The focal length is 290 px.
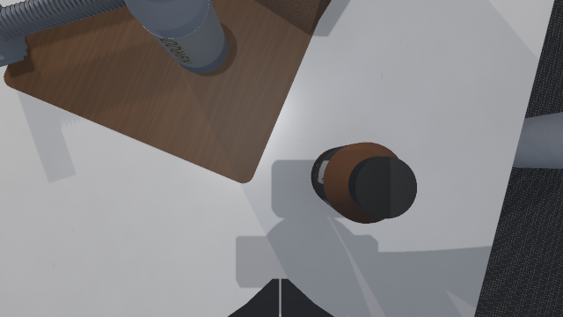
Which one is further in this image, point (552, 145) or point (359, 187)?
point (552, 145)

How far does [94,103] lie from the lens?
0.754ft

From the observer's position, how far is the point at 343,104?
9.30 inches

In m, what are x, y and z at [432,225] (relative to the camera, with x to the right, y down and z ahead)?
(0.123, 0.055, 0.238)

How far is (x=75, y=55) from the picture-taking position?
230mm

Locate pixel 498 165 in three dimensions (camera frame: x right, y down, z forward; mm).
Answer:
(178, 5, 240)

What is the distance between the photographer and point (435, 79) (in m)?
0.239

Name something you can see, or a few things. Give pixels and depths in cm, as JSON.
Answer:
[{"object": "bolt", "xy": [42, 19], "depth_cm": 20.2}, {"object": "bottle", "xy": [364, 182], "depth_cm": 14.0}]

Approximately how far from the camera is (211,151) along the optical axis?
0.762ft

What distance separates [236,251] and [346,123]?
5.32 inches

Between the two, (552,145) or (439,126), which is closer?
(439,126)

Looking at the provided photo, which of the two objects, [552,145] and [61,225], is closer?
[61,225]

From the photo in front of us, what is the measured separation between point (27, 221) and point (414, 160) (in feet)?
1.019

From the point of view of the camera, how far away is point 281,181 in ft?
0.769

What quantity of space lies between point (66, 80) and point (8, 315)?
0.618 ft

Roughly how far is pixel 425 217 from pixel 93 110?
279mm

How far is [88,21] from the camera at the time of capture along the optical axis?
0.755ft

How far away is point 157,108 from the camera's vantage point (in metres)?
0.231
